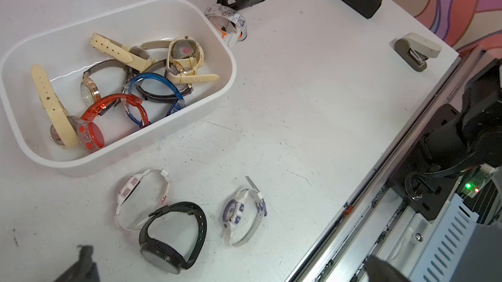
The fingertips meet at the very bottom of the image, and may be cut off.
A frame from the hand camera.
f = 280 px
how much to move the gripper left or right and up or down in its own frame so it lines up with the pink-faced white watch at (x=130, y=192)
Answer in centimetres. Left: 10.1 centimetres, down: 10.9 centimetres
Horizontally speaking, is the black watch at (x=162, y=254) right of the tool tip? No
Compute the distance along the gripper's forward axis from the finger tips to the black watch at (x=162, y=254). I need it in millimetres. 117 millimetres
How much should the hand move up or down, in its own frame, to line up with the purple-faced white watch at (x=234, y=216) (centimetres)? Down: 13.7 centimetres
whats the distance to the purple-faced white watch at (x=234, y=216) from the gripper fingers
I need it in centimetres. 21.2 centimetres
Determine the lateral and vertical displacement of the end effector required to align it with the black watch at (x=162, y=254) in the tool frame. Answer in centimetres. Left: 6.1 centimetres, down: 13.5 centimetres
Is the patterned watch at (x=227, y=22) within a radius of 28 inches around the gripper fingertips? Yes
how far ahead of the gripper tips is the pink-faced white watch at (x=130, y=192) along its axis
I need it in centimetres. 16.5 centimetres
